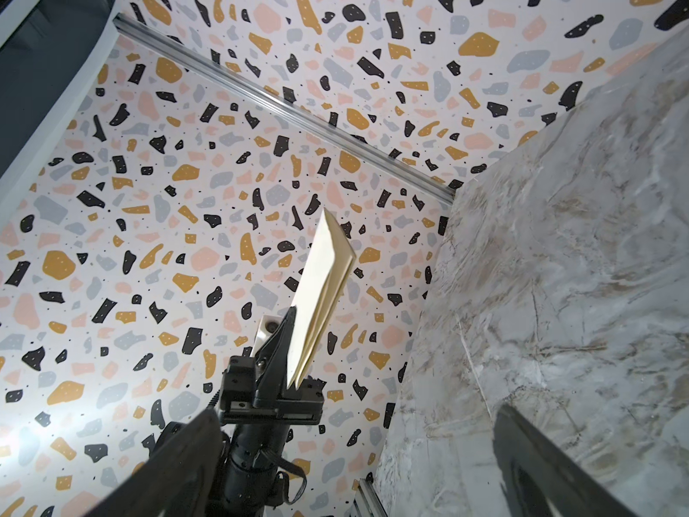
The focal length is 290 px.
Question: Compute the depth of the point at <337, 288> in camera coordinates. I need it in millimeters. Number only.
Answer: 216

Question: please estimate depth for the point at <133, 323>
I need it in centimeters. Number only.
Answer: 67.0

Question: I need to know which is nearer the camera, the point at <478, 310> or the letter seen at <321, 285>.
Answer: letter seen at <321, 285>

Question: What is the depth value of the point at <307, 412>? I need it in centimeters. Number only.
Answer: 29.7

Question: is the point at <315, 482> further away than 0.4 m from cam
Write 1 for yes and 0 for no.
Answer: 1

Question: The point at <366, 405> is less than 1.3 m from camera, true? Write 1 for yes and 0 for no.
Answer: 1

